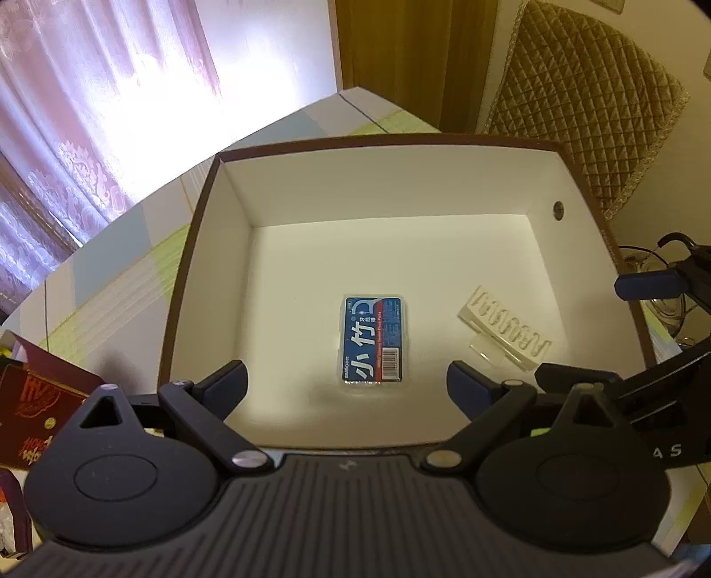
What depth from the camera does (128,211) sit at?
41.6cm

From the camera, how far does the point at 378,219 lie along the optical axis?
1.205ft

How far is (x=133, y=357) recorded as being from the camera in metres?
0.307

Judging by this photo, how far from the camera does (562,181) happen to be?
0.268 m

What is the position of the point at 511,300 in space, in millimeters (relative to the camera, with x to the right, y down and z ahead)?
(168, 16, 312)

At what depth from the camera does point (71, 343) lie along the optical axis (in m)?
0.315

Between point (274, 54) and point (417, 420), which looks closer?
point (417, 420)

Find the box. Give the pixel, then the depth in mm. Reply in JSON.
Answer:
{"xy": [546, 174], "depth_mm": 288}

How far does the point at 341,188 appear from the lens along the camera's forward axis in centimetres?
32.5

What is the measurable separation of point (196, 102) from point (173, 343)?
49.50 inches

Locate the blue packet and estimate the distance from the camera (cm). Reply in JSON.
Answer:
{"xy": [372, 340], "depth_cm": 27.2}

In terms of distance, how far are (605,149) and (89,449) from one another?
2.782 feet

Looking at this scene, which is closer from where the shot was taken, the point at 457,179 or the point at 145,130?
the point at 457,179

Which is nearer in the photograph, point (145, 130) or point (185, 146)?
point (145, 130)

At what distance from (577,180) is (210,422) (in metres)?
0.332

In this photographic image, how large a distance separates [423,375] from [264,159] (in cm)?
24.5

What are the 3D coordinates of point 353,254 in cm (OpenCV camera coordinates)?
(0.5, -3.1, 34.9)

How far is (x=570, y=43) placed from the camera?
17.29 inches

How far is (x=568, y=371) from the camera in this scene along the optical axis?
0.432 ft
